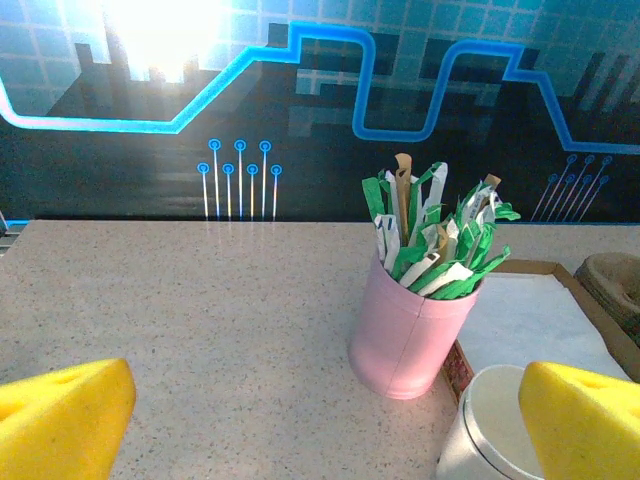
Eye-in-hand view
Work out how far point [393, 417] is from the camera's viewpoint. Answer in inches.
15.8 inches
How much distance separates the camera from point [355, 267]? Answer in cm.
57.9 centimeters
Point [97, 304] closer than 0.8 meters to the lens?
Yes
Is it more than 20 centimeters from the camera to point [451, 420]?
Yes
